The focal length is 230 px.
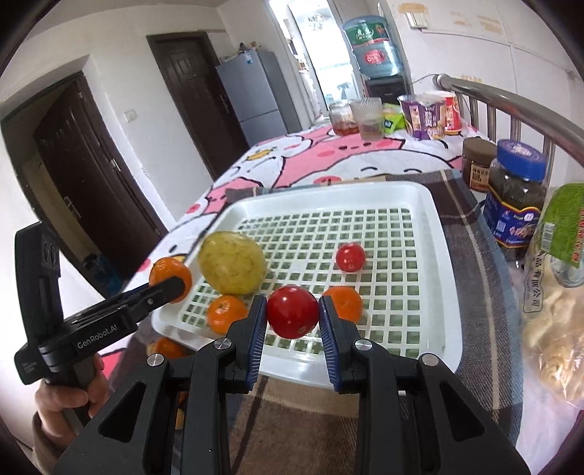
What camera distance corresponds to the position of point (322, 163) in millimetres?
493

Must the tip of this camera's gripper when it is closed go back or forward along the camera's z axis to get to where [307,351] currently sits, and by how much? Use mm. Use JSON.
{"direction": "forward", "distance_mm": 46}

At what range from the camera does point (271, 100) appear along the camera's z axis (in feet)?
6.480

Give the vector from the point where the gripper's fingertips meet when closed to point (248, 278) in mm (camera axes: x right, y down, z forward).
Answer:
(-42, -3, 87)

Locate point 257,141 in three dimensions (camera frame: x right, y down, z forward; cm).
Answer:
(-36.9, -116.9, 236.3)

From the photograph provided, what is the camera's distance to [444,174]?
0.970 ft

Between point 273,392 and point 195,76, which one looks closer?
point 273,392

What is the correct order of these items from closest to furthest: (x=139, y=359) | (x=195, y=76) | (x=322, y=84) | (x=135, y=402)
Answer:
(x=135, y=402), (x=139, y=359), (x=195, y=76), (x=322, y=84)

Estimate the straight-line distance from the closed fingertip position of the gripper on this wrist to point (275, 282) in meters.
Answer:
0.123

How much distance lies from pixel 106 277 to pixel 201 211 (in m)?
2.534

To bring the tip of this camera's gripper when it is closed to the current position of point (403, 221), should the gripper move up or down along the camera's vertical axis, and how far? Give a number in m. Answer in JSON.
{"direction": "up", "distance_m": 0.064}

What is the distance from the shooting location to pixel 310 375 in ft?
0.443

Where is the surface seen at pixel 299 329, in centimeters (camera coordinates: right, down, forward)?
(0.5, 4.3, 10.9)

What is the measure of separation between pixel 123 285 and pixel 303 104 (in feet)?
10.001

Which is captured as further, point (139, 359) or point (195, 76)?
point (195, 76)

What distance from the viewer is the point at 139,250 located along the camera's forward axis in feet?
5.862

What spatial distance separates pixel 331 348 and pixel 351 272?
14.5 cm

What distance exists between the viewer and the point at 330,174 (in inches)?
17.27

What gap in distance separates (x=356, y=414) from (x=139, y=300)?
18.8cm

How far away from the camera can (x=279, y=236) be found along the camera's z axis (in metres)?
0.311

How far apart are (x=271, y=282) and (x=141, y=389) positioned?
0.667ft

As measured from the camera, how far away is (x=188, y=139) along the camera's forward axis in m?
1.699

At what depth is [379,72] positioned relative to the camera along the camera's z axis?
863mm

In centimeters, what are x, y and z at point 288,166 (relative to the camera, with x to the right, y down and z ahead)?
(-0.5, -19.6, 54.5)

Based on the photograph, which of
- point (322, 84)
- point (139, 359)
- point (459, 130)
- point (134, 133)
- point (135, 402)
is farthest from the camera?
point (322, 84)

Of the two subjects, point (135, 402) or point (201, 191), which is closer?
point (135, 402)

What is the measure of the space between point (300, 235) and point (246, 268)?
107 mm
